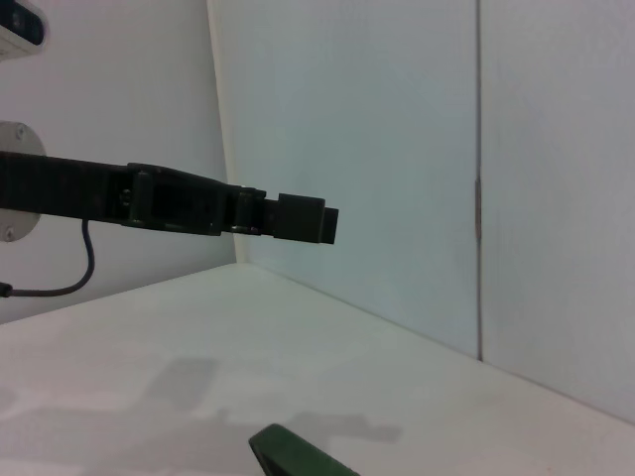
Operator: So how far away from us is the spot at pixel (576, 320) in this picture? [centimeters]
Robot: The camera is 41.8 centimeters from the spot at pixel (576, 320).
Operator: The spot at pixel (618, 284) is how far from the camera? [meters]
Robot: Around 0.385 meters.
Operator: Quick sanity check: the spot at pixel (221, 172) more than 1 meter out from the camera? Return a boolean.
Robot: false
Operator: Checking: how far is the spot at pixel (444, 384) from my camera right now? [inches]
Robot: 18.5 inches, roughly.
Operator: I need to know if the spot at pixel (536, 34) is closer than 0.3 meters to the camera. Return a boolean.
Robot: false
